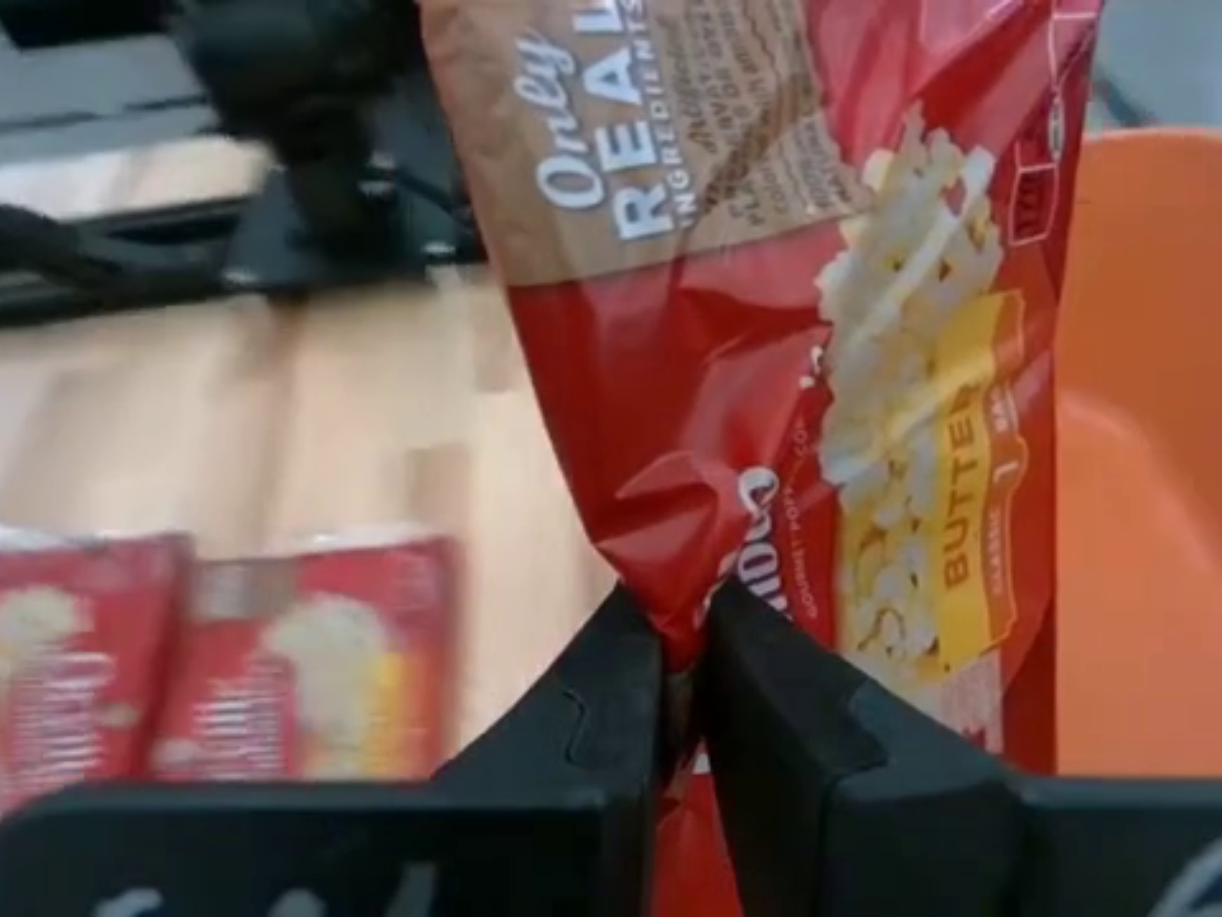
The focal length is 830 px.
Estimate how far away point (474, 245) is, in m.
0.455
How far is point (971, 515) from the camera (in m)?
0.122
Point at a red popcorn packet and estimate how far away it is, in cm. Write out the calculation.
Pixel: (311, 671)
Opposite edges: (176, 658), (449, 658)
Size in pixels = 449 - 176 = 273 px
True size ≈ 10.8 cm
Distance = focal length * true size / size in pixels = 830 * 10.8 / 273 = 32.8 cm
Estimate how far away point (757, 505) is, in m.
0.093
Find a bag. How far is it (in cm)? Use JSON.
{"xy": [770, 169], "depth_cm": 9.1}
